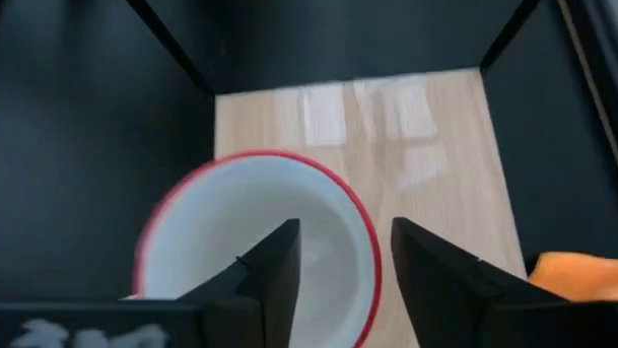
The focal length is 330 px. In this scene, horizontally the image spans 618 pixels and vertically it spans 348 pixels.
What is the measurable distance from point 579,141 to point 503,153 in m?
0.062

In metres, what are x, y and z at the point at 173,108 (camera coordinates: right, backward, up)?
(-0.129, -0.313, 0.063)

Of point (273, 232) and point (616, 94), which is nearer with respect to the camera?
point (273, 232)

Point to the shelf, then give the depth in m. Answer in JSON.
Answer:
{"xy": [395, 174], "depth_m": 0.226}

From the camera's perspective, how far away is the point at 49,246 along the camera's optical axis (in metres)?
0.287

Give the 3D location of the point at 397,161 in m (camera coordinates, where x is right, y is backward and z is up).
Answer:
(0.061, -0.228, 0.008)

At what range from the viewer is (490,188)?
0.215m

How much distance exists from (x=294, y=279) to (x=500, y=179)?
0.184 metres

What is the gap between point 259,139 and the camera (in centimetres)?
24.1

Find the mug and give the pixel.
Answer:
[223, 216]

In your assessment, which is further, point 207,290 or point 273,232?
point 273,232

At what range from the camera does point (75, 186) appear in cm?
30.1

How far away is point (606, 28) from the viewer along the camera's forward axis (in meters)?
0.268

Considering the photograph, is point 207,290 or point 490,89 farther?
point 490,89

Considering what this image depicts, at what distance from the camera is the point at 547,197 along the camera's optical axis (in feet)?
0.811

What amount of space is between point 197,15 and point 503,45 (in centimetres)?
28.4

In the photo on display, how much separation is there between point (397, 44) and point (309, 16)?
91 mm

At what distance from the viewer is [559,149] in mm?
259

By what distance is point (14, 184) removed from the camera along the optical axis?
307 millimetres
